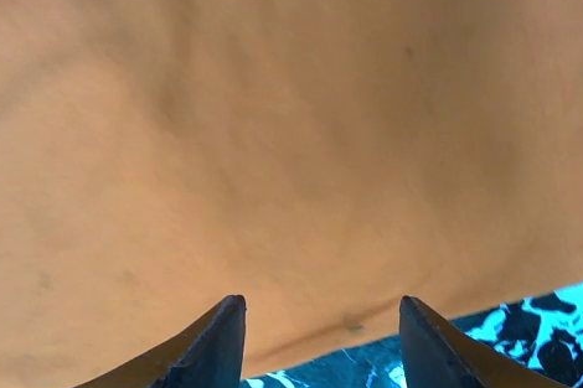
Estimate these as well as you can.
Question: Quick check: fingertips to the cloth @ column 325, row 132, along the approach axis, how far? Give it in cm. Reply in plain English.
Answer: Looking down the gripper's axis, the fingertips are behind the cloth @ column 325, row 132 by 5.7 cm.

